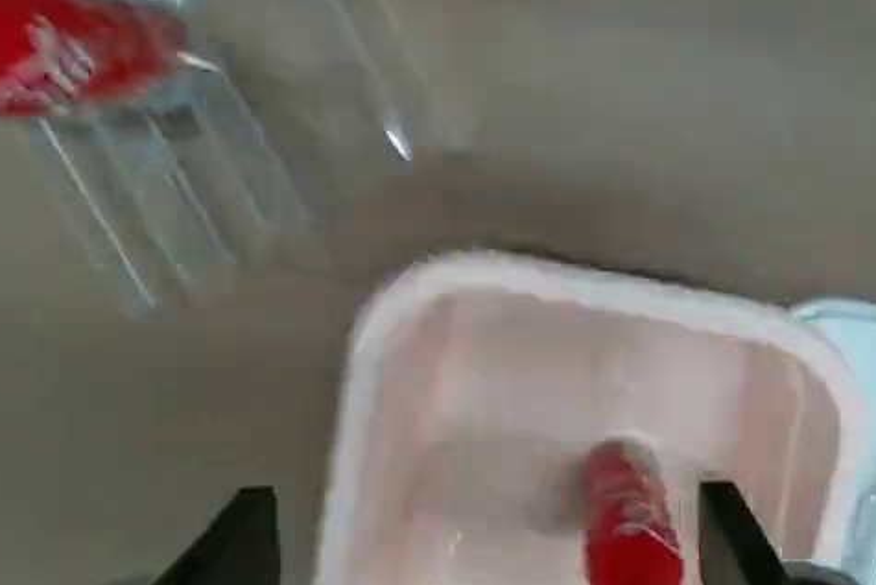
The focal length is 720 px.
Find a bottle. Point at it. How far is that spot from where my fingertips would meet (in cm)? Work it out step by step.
Where the fingertips would meet: pixel (494, 487), depth ≈ 15.6 cm
Bottle: pixel (631, 543), depth ≈ 35.9 cm
Forward = object depth - fingertip depth = 35.9 - 15.6 = 20.3 cm
Right of the fingertips ≈ 5.8 cm
Down from the fingertips ≈ 10.0 cm
Total distance = sqrt(forward^2 + right^2 + down^2) = sqrt(20.3^2 + 5.8^2 + 10.0^2) = 23.4 cm
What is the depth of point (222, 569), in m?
0.114
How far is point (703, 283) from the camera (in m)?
0.451
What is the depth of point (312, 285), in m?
0.468
